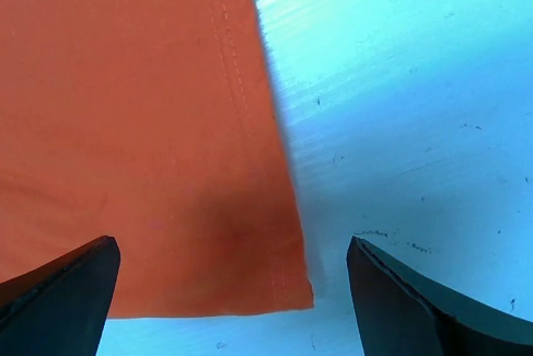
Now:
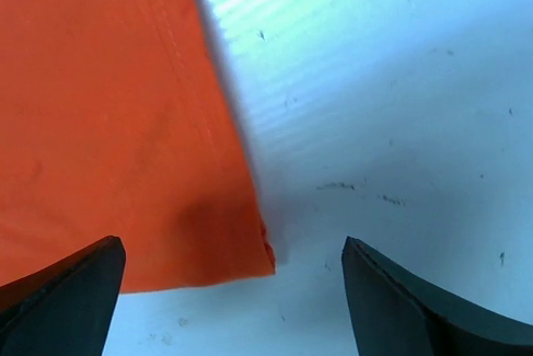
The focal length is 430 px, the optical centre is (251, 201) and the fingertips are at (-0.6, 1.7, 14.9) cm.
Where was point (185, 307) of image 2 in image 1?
[225, 332]
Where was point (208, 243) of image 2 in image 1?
[253, 276]
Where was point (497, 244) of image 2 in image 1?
[509, 292]
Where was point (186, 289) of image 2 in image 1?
[229, 317]
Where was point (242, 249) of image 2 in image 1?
[284, 282]
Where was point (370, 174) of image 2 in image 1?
[402, 224]
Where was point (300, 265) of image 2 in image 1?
[336, 301]
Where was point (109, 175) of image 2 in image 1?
[169, 210]
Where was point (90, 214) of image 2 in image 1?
[147, 243]
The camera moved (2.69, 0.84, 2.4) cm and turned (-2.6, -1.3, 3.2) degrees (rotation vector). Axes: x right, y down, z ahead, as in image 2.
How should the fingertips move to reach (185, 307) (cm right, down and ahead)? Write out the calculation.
Match in image 1: (225, 332)
Lens distortion: small
Without the rotation = (225, 332) rotated by (2.6, 1.3, -3.2) degrees = (242, 312)
Parallax in x = 242 − 185 = 57 px
Pixels from centre = 242 − 251 = -9 px
Depth = (focal length × move right − pixels from centre × move ahead) / parallax = (430 × 2.69 − (-9) × 2.4) / 57 = (1156.7 − (-21.6)) / 57 = 1178.3 / 57 = 20.7 cm
Right of the camera = (x − centre x) × depth / focal length = (185 − 251) × 20.7 / 430 = -3.2 cm
Down from the camera = (y − centre y) × depth / focal length = (307 − 201) × 20.7 / 430 = 5.1 cm
Offset = (right, down, depth) − fingertips = (-3.2, 5.1, 20.7) − (-0.6, 1.7, 14.9) = (-2.6, 3.4, 5.8) cm
If I closed now, would that point be between the fingertips? no
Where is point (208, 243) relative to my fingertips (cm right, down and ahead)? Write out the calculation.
Match in image 1: (253, 276)
Lens distortion: small
Without the rotation = (253, 276) rotated by (2.6, 1.3, -3.2) degrees = (266, 256)
Parallax in x = 266 − 208 = 58 px
Pixels from centre = 266 − 251 = 15 px
Depth = (focal length × move right − pixels from centre × move ahead) / parallax = (430 × 2.69 − 15 × 2.4) / 58 = (1156.7 − 36) / 58 = 1120.7 / 58 = 19.3 cm
Right of the camera = (x − centre x) × depth / focal length = (208 − 251) × 19.3 / 430 = -1.9 cm
Down from the camera = (y − centre y) × depth / focal length = (243 − 201) × 19.3 / 430 = 1.9 cm
Offset = (right, down, depth) − fingertips = (-1.9, 1.9, 19.3) − (-0.6, 1.7, 14.9) = (-1.3, 0.2, 4.4) cm
If I closed now, would that point be between the fingertips? no
